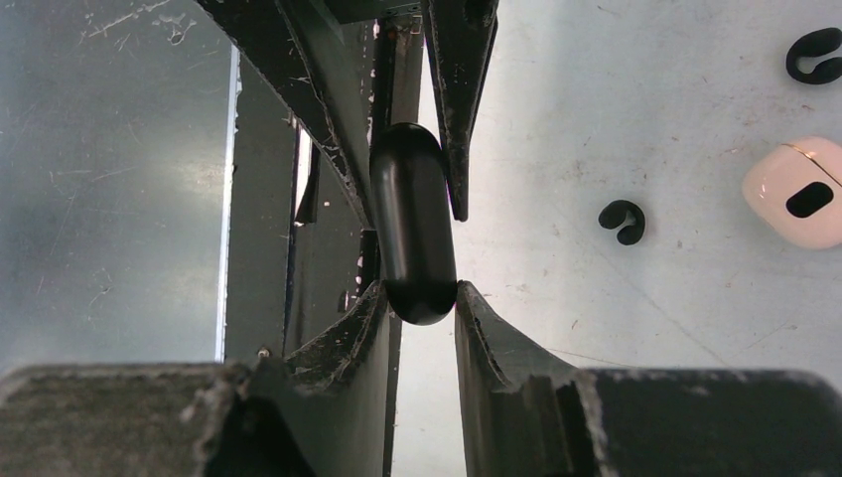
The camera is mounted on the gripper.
The left-right offset of the beige case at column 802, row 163 with respect to the end effector is 18.5 centimetres to the right.
Projected onto the approach axis, the distance from the fingertips to the beige case comes to 7.8 centimetres.
